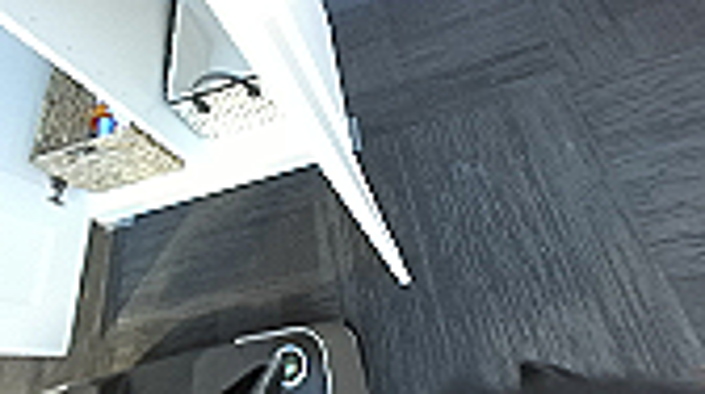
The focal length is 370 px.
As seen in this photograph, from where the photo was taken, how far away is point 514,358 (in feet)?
2.299

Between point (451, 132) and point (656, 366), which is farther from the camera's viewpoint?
point (451, 132)

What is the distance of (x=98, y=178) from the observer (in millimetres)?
986

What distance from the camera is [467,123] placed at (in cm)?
91.4

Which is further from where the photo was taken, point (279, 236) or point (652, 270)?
point (279, 236)

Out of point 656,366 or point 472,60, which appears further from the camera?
point 472,60

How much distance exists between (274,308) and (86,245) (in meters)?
0.606

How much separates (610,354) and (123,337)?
110.1 cm

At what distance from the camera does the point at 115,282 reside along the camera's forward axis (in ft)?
3.336

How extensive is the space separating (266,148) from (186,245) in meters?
0.363

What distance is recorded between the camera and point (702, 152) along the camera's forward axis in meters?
0.745

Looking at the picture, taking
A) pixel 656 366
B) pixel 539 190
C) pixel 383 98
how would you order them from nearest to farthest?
pixel 656 366
pixel 539 190
pixel 383 98

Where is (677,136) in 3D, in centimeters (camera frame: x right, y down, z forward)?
(71.1, -13.6, 77.1)

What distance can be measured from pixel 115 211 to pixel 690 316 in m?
1.349

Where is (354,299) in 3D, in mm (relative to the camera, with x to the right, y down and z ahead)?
(28, 225, 830)

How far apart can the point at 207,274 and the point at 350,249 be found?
384mm

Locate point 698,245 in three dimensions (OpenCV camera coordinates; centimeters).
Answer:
(67.7, 8.5, 69.0)

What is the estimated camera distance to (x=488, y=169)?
85.7cm

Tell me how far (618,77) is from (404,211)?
0.591m

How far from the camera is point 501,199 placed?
0.824 meters

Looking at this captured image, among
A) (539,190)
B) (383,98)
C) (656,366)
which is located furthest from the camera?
(383,98)

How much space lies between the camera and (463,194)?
851 mm

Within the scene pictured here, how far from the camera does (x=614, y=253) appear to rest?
72.4cm
